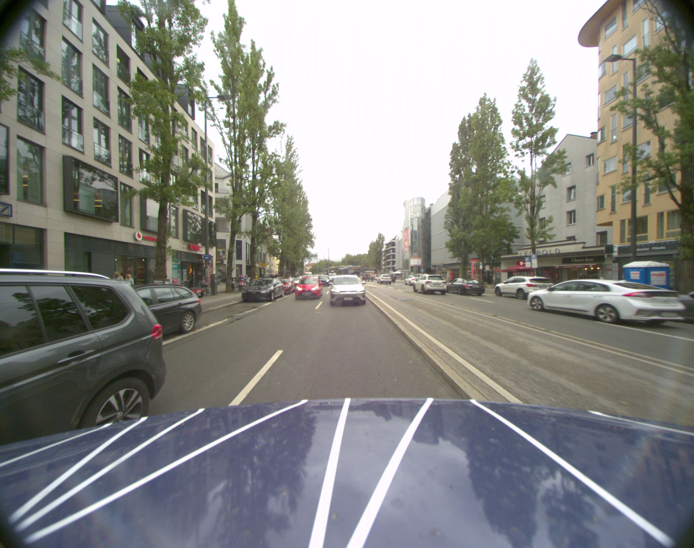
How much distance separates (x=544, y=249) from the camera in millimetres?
32497

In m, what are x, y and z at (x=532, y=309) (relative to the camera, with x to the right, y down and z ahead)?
(9.20, 1.62, 12.17)

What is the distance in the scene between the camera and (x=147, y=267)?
20.3 metres

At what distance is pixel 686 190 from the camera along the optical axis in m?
12.3

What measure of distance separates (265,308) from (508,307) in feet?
40.8

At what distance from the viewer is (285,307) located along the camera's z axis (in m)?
13.1

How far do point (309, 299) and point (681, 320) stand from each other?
47.3 ft

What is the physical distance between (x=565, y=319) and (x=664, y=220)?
17975 mm

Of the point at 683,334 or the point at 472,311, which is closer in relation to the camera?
the point at 683,334

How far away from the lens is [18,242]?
41.0 feet

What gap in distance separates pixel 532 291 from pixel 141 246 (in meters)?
29.0

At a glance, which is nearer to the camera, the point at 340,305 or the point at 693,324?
the point at 693,324

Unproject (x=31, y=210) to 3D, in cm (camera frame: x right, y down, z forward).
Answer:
(-1583, -329, 1218)

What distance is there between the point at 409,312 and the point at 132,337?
859cm

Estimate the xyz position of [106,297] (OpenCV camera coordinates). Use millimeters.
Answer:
(-2445, 214, 2464)

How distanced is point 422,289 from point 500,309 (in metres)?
8.61

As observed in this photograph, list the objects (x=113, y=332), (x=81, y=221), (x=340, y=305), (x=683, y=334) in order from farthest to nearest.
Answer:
(x=81, y=221)
(x=340, y=305)
(x=683, y=334)
(x=113, y=332)

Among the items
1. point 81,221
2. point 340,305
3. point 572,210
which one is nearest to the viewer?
point 340,305

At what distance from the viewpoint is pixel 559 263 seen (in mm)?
30704

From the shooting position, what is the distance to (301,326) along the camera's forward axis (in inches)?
318

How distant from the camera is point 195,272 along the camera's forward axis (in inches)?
1108

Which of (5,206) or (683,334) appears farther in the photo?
(5,206)

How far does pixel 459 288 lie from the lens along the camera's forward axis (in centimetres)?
1986
